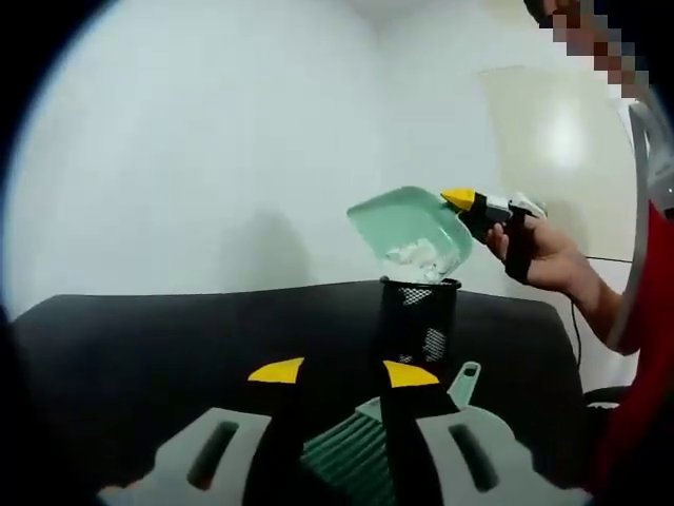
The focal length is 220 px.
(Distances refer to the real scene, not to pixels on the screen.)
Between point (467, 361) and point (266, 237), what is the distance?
0.584m

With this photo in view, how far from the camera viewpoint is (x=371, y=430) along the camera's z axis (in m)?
0.118

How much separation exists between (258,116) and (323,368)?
2.253 feet

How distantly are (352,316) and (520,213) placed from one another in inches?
13.41

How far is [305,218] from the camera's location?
0.708 meters

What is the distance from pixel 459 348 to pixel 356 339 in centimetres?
14.7

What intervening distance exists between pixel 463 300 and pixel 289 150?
0.693m

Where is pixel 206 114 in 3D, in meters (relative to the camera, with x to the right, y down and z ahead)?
(-0.387, -0.407, 0.435)

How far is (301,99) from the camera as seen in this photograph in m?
0.627

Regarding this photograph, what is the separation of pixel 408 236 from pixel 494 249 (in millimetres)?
141

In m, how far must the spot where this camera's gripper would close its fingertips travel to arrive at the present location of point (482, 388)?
0.157

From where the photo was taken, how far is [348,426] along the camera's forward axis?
0.124 meters

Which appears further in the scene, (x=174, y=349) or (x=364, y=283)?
(x=364, y=283)

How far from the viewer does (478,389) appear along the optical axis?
157mm

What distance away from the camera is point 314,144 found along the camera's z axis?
694mm

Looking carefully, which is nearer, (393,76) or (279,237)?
(279,237)

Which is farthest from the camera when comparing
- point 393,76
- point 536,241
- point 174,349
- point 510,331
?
point 393,76

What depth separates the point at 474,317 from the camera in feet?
1.280

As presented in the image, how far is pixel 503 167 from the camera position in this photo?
0.566 meters

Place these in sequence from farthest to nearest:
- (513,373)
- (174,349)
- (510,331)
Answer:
(510,331) → (174,349) → (513,373)

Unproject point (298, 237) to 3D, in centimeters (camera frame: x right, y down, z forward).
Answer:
(-14.8, -7.0, 69.9)

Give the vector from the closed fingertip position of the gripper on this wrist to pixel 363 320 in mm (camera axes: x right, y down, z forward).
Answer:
(36, 60, 267)

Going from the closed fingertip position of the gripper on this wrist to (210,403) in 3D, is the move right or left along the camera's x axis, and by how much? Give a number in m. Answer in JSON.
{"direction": "left", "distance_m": 0.108}

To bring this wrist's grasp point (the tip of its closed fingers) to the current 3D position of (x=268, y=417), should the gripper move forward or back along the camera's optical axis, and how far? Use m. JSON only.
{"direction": "back", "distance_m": 0.071}

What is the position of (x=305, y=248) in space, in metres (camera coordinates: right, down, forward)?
(-0.128, -0.037, 0.722)

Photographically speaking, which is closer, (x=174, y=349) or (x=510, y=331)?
(x=174, y=349)

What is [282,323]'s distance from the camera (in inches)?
14.05
